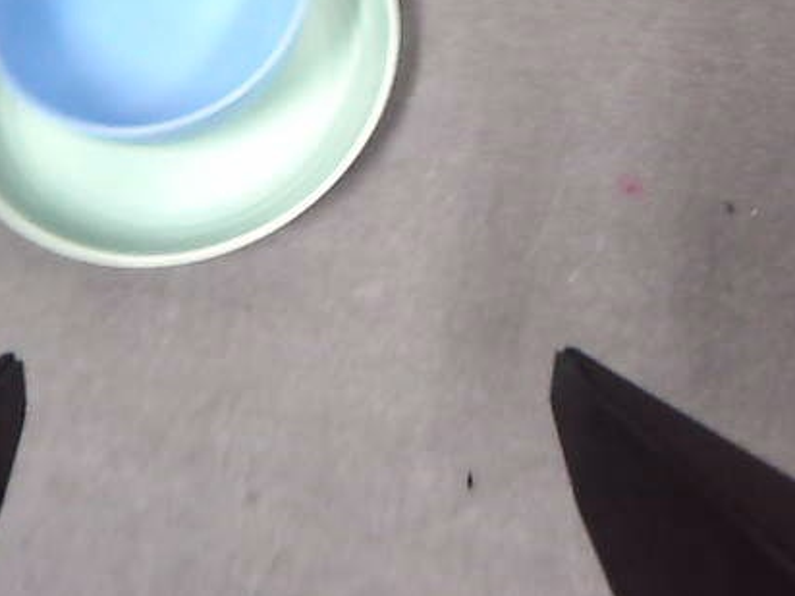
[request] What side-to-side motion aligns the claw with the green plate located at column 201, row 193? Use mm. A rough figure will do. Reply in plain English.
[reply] Compared with the fingertips, the green plate located at column 201, row 193 sits off to the side by 37 millimeters left.
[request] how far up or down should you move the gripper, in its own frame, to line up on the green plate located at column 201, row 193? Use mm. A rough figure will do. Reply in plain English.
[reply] The up/down move of the end effector in its own frame that lines it up with the green plate located at column 201, row 193 is 72 millimeters down.
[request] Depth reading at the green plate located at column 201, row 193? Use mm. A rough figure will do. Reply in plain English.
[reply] Along the camera's viewing axis, the green plate located at column 201, row 193 is 373 millimeters out.
